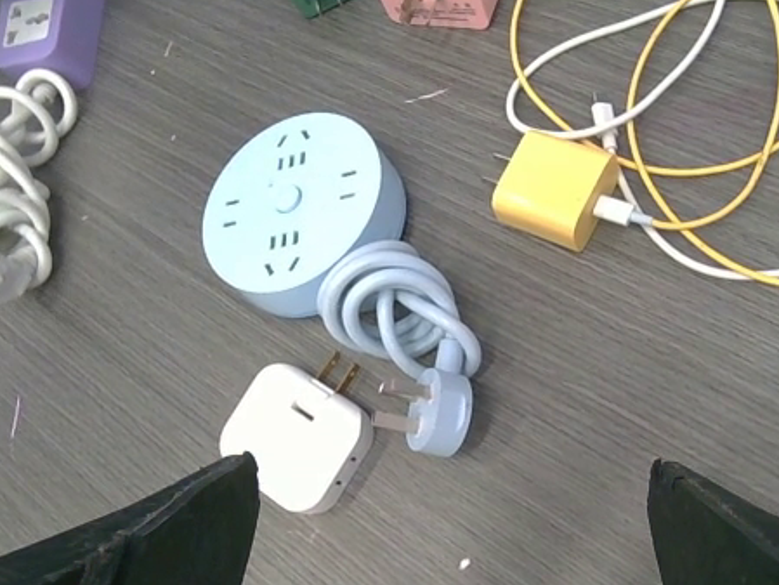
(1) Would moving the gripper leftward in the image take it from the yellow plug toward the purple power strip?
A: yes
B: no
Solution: A: yes
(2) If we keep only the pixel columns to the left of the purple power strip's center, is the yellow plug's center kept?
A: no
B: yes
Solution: A: no
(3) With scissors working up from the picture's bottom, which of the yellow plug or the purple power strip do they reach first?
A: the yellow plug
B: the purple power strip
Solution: A: the yellow plug
